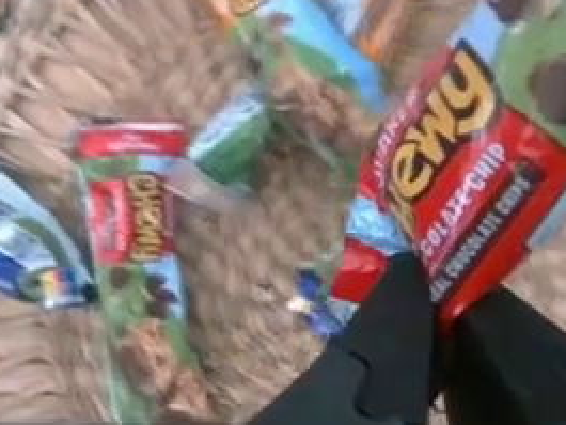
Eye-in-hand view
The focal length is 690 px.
more distant of the spot at pixel <500, 189> / the spot at pixel <150, 250>:
the spot at pixel <150, 250>
camera depth of the wrapper at <458, 212>:
89 mm
the spot at pixel <505, 319> distance from viewpoint:
81 mm
3D distance between the spot at pixel <505, 319> and the wrapper at <458, 212>:
15 mm
more distant of the spot at pixel <423, 270> / the spot at pixel <537, 65>:
the spot at pixel <423, 270>
measured depth of the spot at pixel <535, 349>:
73 mm
